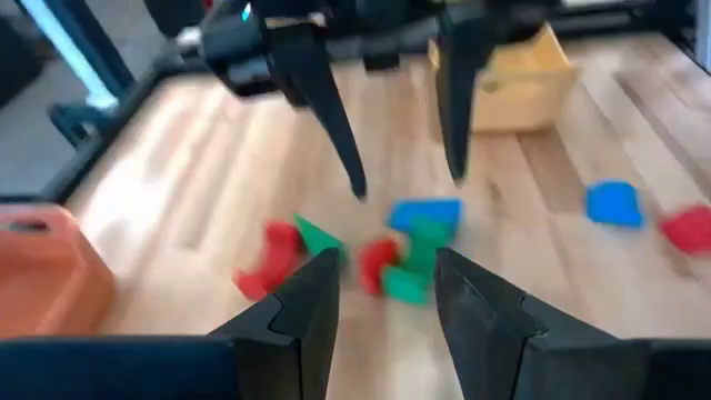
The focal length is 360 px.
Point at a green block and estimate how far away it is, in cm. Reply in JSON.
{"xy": [406, 285], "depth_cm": 25.4}
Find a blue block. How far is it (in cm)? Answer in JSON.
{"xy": [611, 201], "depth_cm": 28.7}
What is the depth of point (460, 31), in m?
0.16
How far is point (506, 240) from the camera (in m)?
0.29
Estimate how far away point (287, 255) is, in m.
0.30
